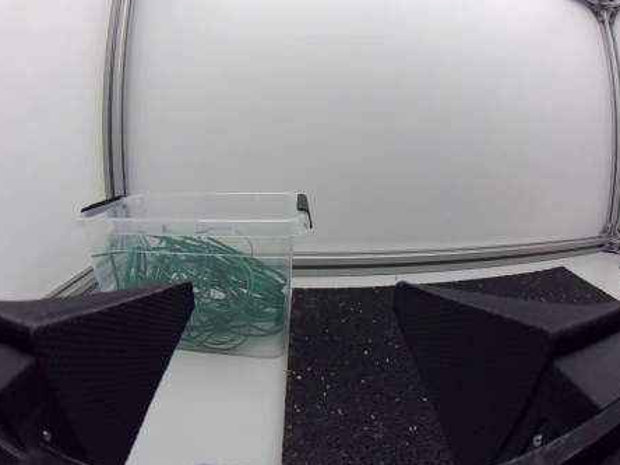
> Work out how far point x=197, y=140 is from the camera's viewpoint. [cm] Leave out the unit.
58.7
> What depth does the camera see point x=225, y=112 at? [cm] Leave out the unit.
57.5
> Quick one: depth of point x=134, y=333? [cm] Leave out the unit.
6.8
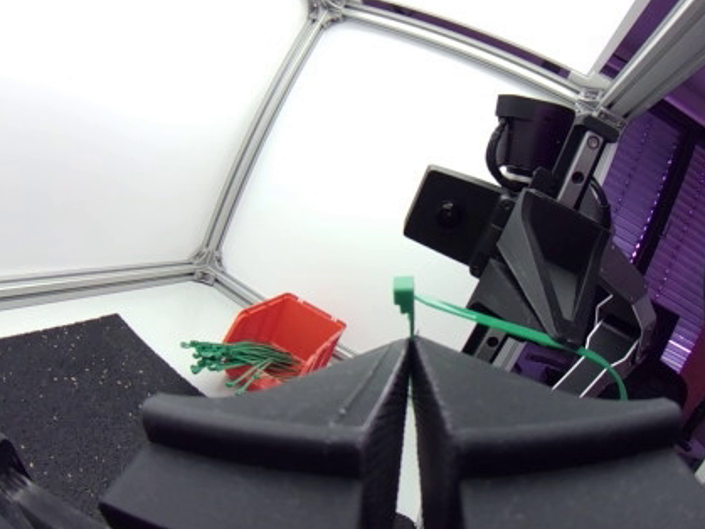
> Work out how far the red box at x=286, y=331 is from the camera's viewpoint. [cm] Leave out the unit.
76.9
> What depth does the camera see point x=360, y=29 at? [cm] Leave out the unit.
80.0
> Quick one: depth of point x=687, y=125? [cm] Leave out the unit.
171.8
